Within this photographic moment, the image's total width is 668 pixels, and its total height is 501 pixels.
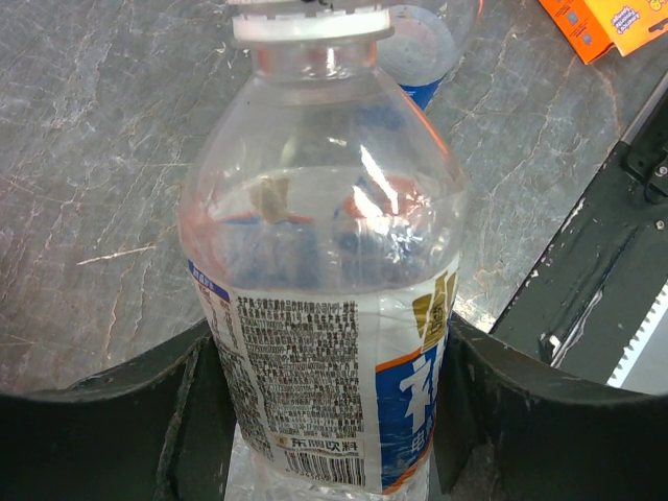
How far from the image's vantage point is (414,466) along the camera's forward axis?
0.110 m

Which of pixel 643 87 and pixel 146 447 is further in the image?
pixel 643 87

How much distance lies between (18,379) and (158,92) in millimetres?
282

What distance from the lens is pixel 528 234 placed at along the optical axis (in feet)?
1.299

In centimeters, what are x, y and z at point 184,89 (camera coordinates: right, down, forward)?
(-15.0, -15.6, 39.0)

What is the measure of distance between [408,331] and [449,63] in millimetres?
217

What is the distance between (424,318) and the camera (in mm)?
83

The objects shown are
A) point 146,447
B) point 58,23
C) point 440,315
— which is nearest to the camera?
point 146,447

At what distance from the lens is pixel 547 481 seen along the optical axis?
64 millimetres

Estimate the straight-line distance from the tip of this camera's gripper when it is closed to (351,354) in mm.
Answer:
66

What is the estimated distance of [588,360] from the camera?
1.248 feet

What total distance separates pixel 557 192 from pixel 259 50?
40.0 centimetres

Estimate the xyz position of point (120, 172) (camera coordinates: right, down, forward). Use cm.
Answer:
(-20.2, -7.3, 37.4)

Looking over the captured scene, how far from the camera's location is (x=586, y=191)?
408 millimetres

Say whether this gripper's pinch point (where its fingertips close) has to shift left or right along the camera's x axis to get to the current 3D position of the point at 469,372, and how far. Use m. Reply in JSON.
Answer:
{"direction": "right", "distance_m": 0.032}

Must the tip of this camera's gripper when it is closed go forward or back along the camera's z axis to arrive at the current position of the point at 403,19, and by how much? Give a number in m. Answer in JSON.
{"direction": "forward", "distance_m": 0.068}

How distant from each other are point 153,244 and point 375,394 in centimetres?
33.1

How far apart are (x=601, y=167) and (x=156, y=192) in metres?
0.438

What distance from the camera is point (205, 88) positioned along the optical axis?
1.284 feet

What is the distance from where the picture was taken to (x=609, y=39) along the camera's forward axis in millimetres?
391

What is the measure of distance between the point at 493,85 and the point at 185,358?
0.425m

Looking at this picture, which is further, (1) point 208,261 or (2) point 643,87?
(2) point 643,87

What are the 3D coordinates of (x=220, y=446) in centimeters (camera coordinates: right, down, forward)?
(-3.2, 5.3, 11.0)

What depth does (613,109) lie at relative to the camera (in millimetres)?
423

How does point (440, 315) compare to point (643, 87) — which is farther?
point (643, 87)

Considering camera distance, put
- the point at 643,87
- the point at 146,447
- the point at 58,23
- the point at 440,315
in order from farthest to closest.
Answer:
the point at 643,87, the point at 58,23, the point at 440,315, the point at 146,447

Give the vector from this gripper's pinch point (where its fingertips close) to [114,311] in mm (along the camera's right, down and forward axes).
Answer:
(-196, 33, 207)
